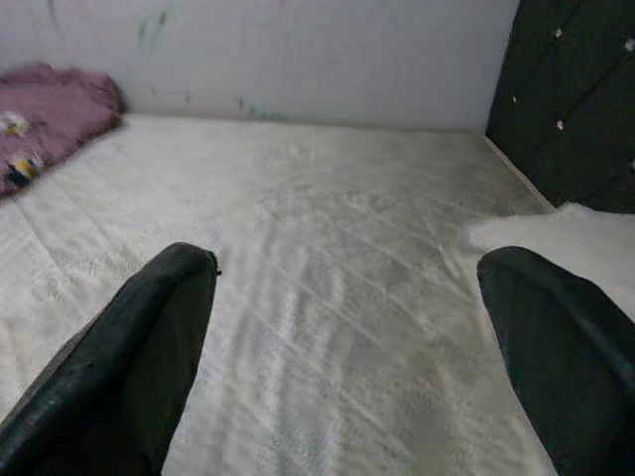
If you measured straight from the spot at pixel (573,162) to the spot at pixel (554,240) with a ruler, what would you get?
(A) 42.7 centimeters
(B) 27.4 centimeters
(A) 42.7 centimeters

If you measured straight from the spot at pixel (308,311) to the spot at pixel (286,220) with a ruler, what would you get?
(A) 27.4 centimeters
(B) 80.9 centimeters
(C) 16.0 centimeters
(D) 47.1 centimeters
(A) 27.4 centimeters

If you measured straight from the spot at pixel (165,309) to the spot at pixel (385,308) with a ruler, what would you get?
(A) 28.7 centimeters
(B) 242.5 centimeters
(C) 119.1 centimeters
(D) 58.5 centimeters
(D) 58.5 centimeters

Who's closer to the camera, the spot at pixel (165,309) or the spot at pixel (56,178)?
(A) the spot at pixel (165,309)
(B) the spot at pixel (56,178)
(A) the spot at pixel (165,309)

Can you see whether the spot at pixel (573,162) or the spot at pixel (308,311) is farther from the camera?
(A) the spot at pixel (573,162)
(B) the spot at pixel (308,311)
(A) the spot at pixel (573,162)

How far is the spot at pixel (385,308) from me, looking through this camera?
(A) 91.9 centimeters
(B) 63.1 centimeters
(B) 63.1 centimeters

